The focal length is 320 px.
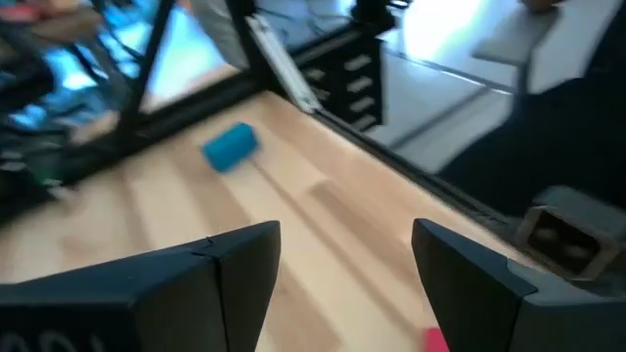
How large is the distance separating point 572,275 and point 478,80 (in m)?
1.923

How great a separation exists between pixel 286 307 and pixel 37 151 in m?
0.402

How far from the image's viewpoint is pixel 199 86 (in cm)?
54.6

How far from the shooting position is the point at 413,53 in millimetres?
2237

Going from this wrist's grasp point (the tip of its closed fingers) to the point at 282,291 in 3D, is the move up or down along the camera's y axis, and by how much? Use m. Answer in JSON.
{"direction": "down", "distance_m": 0.068}

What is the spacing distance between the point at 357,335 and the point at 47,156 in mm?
451

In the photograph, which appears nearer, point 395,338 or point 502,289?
point 502,289

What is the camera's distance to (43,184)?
0.382m

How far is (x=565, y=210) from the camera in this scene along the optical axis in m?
0.186

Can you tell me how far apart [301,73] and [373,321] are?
0.411 meters

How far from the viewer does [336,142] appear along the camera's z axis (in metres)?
0.370

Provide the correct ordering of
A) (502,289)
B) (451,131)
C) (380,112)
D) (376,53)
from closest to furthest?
1. (502,289)
2. (376,53)
3. (380,112)
4. (451,131)

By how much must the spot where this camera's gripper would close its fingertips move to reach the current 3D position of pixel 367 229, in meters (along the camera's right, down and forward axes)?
(0.034, 0.024, 0.164)

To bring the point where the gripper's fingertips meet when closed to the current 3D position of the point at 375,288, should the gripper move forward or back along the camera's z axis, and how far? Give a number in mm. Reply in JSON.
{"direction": "forward", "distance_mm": 124}

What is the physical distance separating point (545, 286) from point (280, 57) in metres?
0.428

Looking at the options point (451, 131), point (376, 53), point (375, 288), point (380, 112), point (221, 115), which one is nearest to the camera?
point (375, 288)

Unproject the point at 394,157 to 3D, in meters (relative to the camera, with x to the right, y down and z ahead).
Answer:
(0.082, -0.023, 0.330)

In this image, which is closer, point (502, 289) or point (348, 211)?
point (502, 289)

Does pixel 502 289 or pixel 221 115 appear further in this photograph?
pixel 221 115

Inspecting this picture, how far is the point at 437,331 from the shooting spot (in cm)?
17.6

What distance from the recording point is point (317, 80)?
0.540 meters

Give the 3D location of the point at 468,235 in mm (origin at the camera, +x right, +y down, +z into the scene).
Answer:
(120, 44, 250)

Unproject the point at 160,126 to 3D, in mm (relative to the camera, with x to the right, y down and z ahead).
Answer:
(-219, -75, 445)

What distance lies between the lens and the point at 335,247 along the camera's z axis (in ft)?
0.875

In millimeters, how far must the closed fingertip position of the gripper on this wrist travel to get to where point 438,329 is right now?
110

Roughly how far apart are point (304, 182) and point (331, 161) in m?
0.039

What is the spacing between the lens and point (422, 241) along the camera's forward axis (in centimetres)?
9.7
